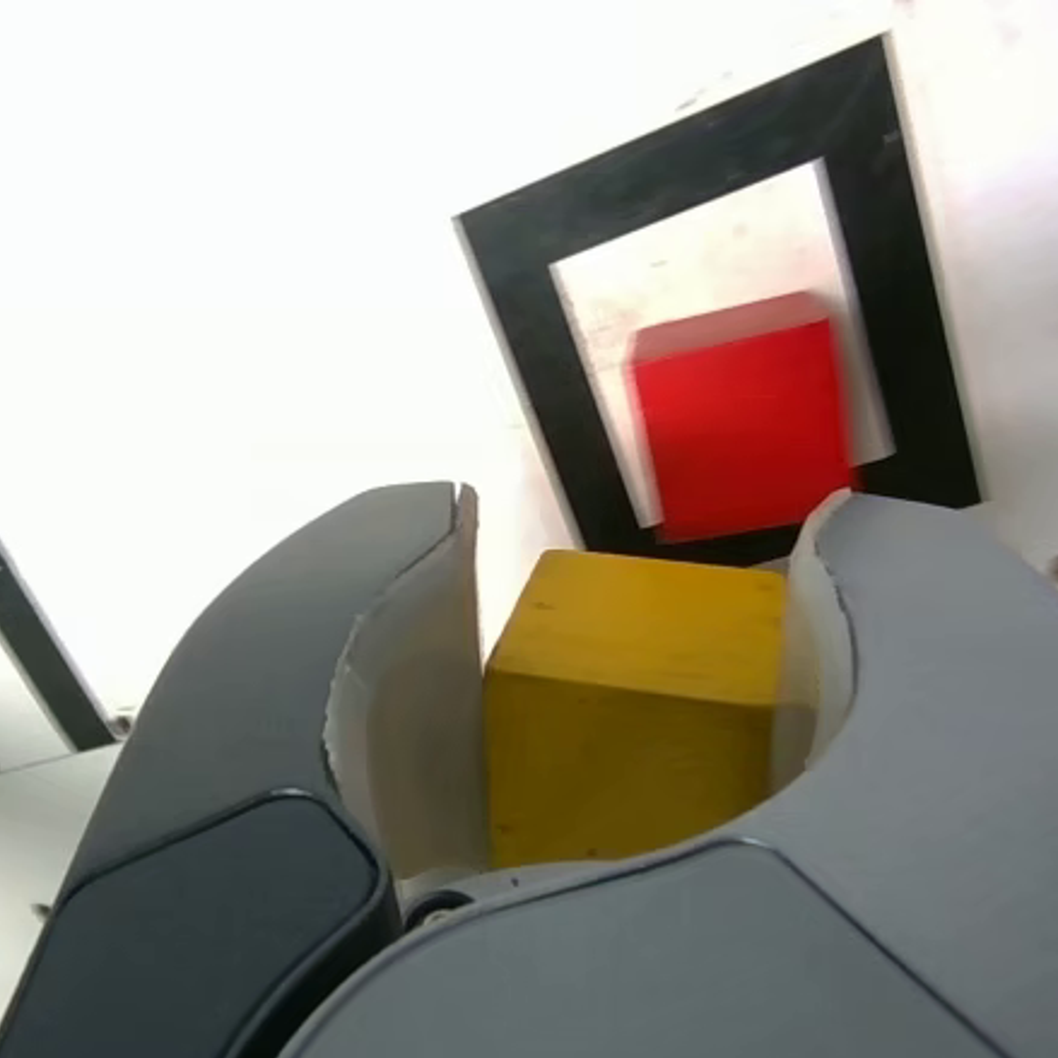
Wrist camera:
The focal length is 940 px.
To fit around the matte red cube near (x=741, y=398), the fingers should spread 0.04 m.
